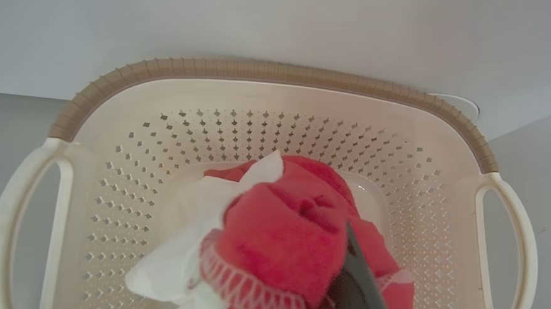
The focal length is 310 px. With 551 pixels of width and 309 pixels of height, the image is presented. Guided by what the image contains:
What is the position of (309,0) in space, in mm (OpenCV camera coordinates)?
(17, -76, 152)

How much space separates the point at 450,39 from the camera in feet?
0.547

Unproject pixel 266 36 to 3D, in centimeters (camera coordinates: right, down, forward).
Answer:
(-0.5, -6.9, 18.3)

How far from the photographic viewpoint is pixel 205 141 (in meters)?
0.274

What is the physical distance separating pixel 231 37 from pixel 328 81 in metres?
0.069

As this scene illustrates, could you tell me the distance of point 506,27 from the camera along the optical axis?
0.494 feet

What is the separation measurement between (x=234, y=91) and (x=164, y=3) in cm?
7.2

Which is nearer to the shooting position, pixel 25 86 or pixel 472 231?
pixel 472 231

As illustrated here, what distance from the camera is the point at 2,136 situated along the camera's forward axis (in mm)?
328

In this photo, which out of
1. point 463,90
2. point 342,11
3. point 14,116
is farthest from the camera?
point 14,116

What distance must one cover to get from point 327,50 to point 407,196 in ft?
0.453

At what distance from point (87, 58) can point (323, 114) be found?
16.9 centimetres

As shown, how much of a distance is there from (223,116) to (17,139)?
229 mm

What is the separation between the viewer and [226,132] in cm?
26.3

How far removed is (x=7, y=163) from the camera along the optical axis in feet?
1.060

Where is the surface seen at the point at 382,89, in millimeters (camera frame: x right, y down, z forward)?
(76, -45, 210)

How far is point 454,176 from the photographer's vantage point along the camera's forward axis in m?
0.211

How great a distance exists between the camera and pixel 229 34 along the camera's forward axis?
18.5 cm

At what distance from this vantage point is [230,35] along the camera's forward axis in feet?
0.609

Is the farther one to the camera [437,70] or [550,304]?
[550,304]

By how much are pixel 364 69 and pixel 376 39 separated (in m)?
0.032

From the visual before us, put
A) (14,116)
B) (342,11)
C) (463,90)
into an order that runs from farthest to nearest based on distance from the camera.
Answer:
(14,116) > (463,90) > (342,11)

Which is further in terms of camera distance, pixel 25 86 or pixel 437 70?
pixel 25 86
